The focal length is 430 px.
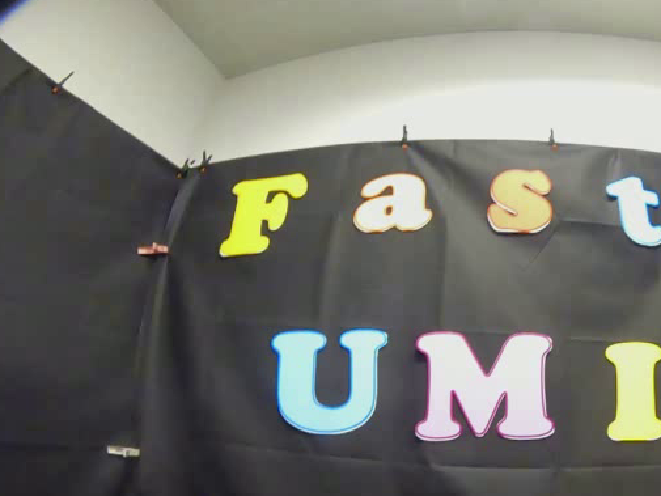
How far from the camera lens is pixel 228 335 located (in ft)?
4.08

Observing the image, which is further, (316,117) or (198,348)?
(316,117)

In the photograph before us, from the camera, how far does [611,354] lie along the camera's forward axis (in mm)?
882

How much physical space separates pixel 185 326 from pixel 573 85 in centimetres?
179.3

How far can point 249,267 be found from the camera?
1.34m

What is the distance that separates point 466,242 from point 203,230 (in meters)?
0.89

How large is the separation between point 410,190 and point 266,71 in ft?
5.23

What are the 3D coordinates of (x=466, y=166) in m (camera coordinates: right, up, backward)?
(0.413, 0.313, -1.324)

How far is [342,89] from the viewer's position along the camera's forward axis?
76.54 inches

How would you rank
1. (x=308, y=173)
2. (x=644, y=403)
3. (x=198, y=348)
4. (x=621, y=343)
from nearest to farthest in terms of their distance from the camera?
1. (x=644, y=403)
2. (x=621, y=343)
3. (x=198, y=348)
4. (x=308, y=173)

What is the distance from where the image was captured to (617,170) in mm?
1167

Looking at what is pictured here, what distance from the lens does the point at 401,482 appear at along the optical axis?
89.1cm

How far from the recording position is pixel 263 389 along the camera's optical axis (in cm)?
112.7

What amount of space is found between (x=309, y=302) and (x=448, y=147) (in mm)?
738

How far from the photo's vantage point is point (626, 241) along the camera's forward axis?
1.03 m

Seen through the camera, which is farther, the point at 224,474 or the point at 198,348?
the point at 198,348

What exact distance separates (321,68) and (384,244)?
1.45 m

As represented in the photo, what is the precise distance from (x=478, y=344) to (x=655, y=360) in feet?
1.58

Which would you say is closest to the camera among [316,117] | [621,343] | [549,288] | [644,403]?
[644,403]

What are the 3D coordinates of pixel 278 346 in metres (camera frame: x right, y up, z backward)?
(-0.154, -0.303, -1.178)

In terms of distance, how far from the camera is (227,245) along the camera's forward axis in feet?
4.66

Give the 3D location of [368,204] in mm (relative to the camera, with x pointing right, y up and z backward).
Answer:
(112, 155, -1345)

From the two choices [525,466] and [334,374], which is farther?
[334,374]
